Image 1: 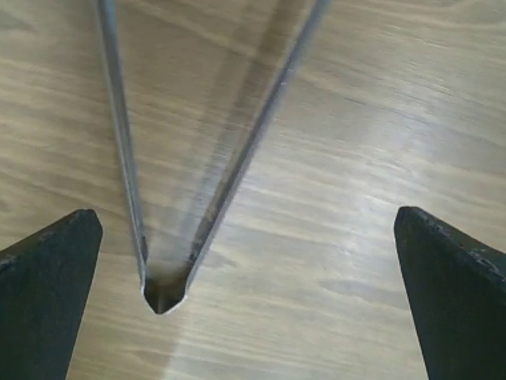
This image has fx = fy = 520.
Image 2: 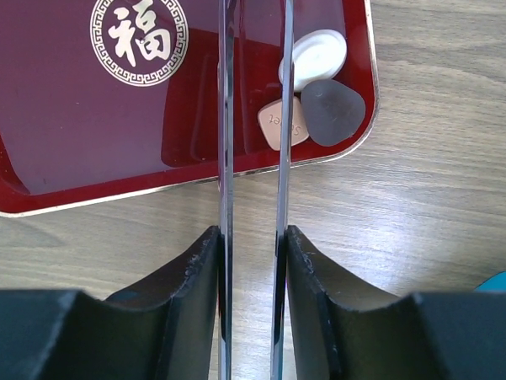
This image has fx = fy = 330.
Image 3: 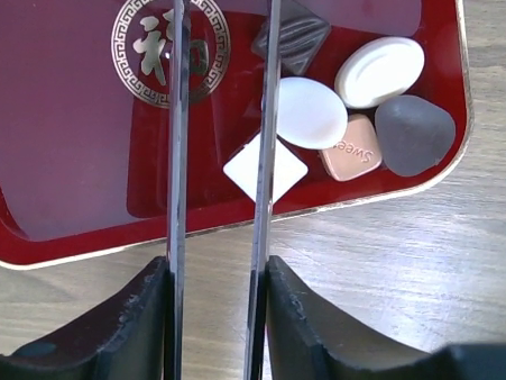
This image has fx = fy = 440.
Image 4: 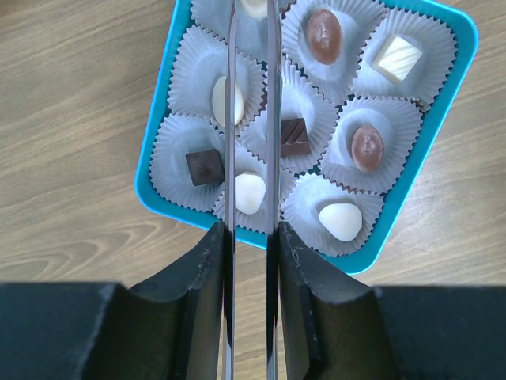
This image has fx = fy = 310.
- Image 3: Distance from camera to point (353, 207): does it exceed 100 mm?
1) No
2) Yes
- 2
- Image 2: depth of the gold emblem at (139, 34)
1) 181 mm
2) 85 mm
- 1
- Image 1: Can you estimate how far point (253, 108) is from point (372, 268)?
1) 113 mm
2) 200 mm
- 1
